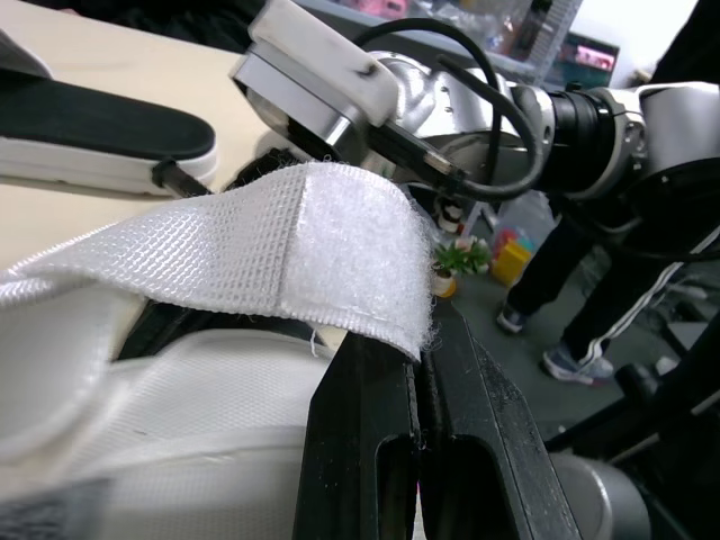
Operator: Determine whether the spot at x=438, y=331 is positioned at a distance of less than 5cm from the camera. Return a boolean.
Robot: false
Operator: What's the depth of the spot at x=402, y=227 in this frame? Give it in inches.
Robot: 2.8in
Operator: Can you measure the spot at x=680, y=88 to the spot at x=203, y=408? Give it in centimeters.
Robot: 28.7cm
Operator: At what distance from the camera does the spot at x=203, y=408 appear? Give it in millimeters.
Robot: 99mm
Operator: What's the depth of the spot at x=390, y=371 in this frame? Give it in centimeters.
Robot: 6.7cm
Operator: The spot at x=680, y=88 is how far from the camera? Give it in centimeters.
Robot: 24.2cm
